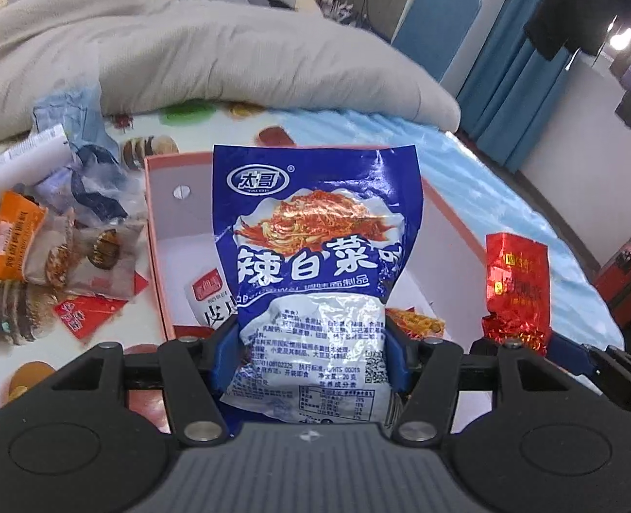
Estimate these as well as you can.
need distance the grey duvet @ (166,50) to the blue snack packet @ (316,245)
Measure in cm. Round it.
I get 54 centimetres.
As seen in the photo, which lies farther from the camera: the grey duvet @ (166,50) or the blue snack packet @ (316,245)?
That's the grey duvet.
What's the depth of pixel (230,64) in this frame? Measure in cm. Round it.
Close to 56 centimetres.
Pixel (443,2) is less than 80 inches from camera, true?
yes
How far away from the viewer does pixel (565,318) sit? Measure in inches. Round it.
It's 19 inches away.
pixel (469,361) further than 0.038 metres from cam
yes
